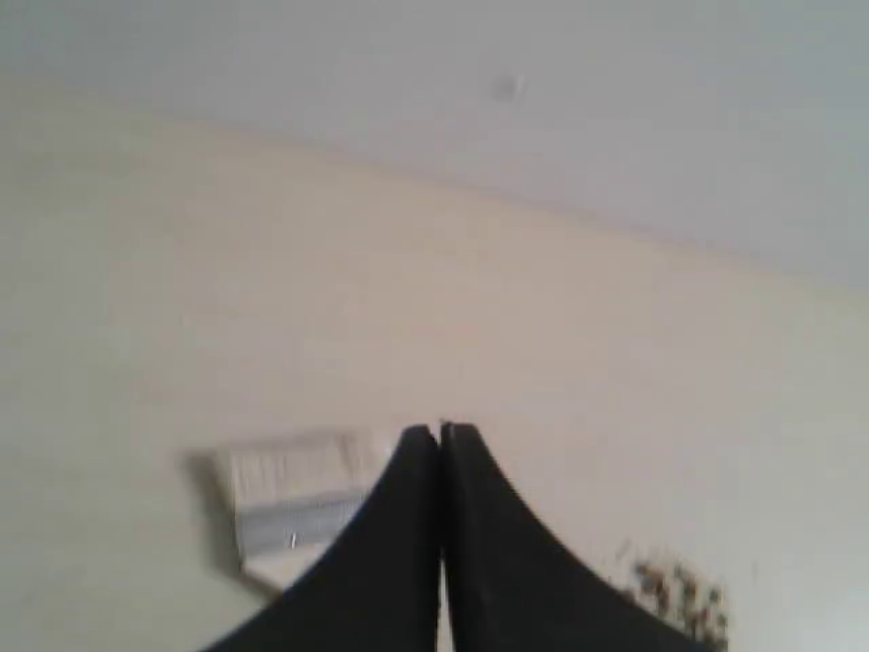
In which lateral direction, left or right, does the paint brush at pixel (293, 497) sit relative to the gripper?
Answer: Left.
